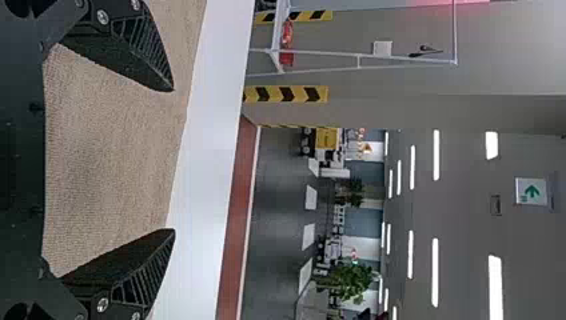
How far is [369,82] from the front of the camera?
2006 mm

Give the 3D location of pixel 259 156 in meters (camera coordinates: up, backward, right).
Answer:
(0.024, -3.281, -0.313)

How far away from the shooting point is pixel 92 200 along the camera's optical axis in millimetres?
218

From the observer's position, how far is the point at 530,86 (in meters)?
1.768

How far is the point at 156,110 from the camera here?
28.5cm

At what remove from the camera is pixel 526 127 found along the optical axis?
227.3cm

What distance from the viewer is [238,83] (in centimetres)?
49.4

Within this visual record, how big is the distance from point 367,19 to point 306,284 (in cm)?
666.1

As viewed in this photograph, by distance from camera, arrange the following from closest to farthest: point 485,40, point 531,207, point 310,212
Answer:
point 485,40 → point 531,207 → point 310,212

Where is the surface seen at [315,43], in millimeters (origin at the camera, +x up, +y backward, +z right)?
(865, -2163, 212)

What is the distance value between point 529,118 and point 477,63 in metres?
0.646

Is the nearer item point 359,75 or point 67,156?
point 67,156

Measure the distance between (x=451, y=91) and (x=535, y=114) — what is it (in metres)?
0.703

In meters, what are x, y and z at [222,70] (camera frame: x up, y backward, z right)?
(0.134, -0.435, -0.098)

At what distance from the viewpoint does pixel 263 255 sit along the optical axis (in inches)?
142.40

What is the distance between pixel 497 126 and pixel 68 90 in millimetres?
2801

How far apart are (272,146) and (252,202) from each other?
36.45 inches

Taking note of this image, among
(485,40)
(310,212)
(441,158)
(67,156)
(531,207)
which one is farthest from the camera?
(310,212)

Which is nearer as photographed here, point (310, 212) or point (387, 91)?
point (387, 91)

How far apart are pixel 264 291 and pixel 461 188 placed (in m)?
3.412

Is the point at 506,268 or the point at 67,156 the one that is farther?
the point at 506,268

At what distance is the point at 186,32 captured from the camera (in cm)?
33.4

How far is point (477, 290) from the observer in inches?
148.87
